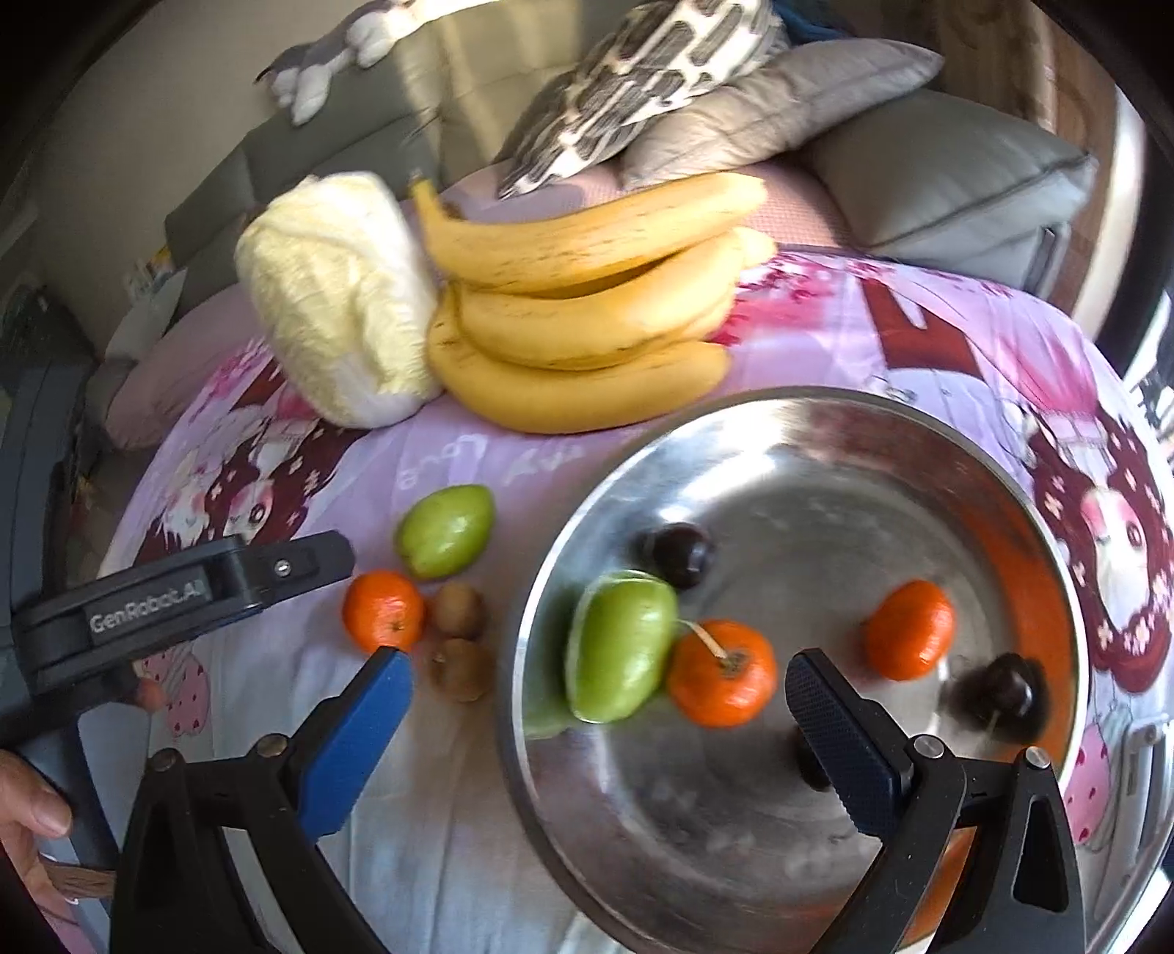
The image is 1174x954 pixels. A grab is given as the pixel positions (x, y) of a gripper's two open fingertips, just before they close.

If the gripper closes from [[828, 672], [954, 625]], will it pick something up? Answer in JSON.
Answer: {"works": true}

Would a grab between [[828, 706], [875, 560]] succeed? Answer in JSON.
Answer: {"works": false, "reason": "slips"}

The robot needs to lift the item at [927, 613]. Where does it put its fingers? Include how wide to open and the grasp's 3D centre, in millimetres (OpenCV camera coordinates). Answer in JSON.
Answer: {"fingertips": [[861, 583], [926, 704]], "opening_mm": 56, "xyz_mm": [113, 48, 138]}

